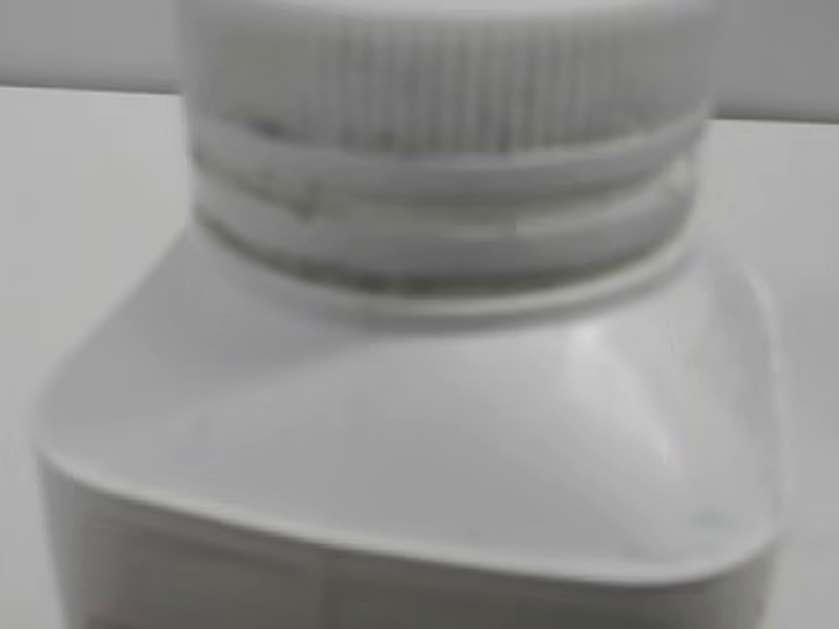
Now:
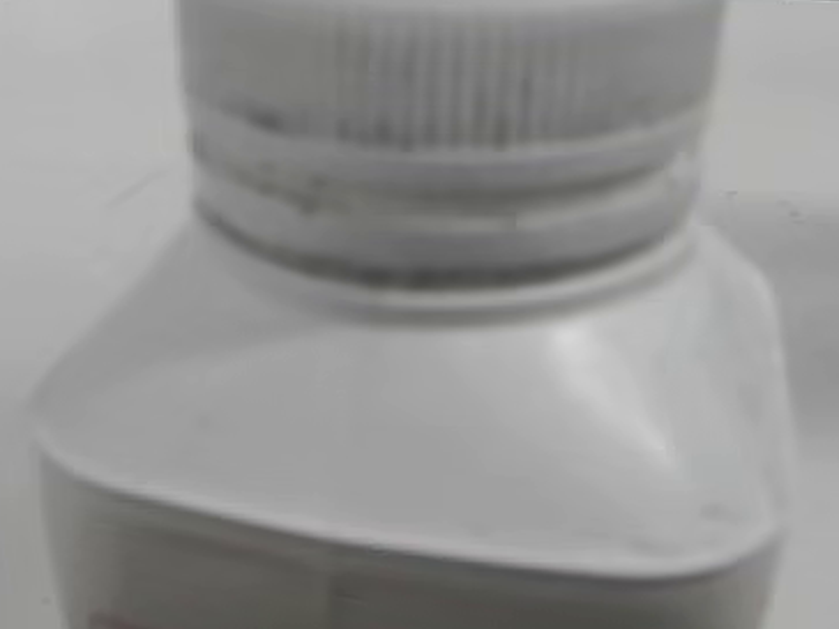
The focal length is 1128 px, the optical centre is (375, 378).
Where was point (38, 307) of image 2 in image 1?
out of view
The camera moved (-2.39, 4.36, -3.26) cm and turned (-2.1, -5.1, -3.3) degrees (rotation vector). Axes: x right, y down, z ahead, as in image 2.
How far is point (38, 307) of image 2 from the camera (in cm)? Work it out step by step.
In image 1: out of view, so can't triangulate
Depth ≈ 31.1 cm
